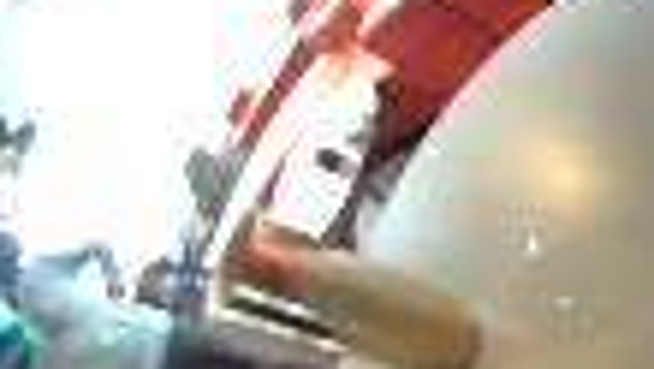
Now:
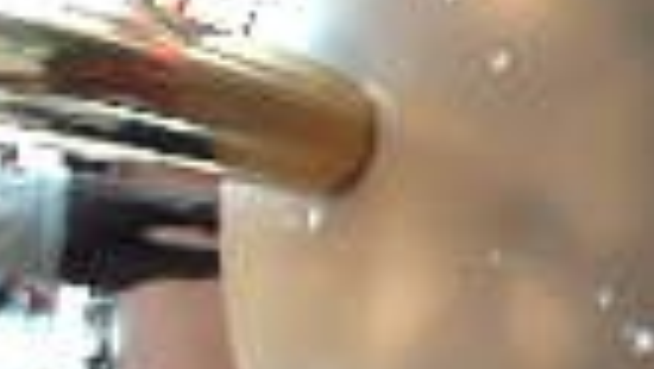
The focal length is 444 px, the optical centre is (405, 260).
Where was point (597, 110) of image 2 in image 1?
[625, 341]
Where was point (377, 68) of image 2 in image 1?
[481, 297]
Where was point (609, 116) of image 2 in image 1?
[632, 345]
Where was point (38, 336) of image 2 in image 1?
out of view
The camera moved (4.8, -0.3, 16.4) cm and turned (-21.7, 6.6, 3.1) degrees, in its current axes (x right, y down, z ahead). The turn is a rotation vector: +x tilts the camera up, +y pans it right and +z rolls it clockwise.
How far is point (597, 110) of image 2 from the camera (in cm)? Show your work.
Same point in image 1: (625, 341)
Lens distortion: too large to triangulate
Depth by eye: about 21.1 cm
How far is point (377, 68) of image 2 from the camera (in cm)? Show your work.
Same point in image 1: (481, 297)
Lens distortion: too large to triangulate
Depth by eye: about 33.7 cm
